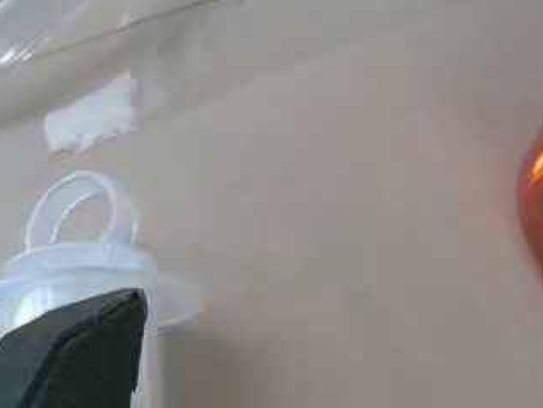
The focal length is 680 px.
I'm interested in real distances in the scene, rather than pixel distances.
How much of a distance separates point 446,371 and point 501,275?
30 millimetres

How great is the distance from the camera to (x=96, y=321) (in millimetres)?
84

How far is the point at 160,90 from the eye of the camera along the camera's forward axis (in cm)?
19.8

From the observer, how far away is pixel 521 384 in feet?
0.50

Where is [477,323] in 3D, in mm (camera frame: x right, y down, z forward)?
(50, 29, 160)

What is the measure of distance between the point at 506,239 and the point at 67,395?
5.15 inches

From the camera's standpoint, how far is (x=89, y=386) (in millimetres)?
77

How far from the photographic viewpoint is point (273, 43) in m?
0.21

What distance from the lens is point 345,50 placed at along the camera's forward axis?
0.21 metres

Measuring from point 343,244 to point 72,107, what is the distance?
0.276 feet

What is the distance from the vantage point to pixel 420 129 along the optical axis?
0.19 m

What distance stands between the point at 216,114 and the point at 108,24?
0.04 metres

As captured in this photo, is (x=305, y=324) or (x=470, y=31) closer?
(x=305, y=324)

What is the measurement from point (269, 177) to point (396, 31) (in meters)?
0.07

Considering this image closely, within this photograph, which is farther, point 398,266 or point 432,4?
point 432,4

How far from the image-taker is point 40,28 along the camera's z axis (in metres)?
0.20

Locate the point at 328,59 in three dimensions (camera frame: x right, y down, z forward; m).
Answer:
(0.017, -0.043, 0.207)

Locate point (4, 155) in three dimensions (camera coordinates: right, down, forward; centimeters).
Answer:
(-7.0, -1.3, 18.7)

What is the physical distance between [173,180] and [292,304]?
0.05m

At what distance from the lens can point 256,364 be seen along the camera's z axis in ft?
0.50
